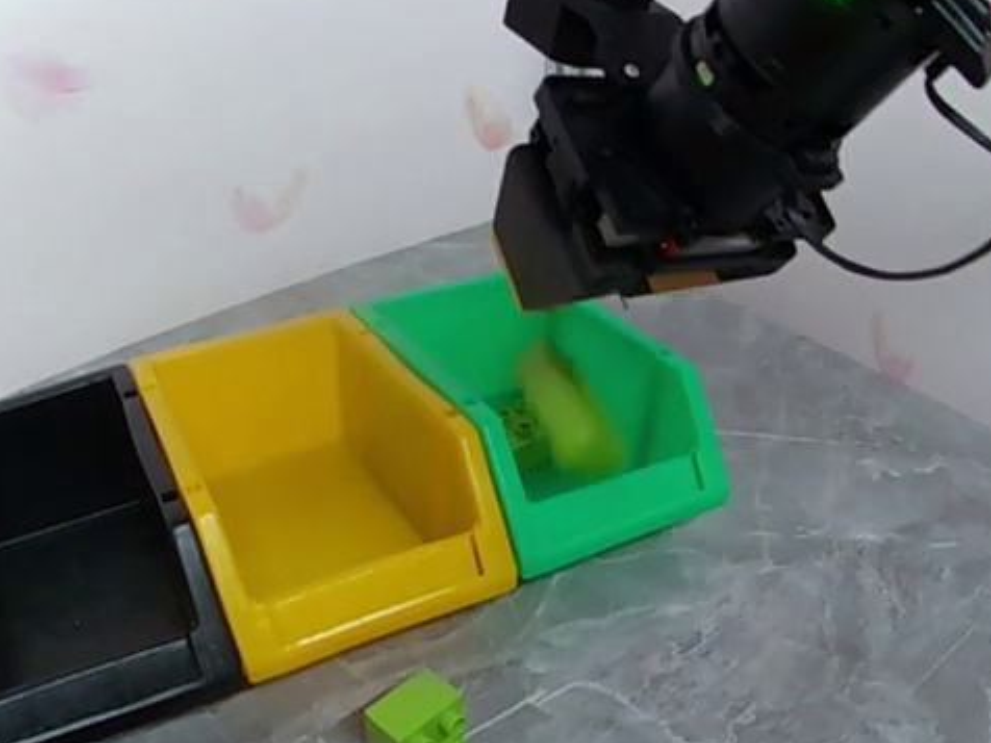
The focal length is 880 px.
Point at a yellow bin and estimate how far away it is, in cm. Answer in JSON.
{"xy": [336, 483], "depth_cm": 46.0}
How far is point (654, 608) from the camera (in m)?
0.39
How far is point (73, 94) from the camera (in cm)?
48.9
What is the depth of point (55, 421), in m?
0.40
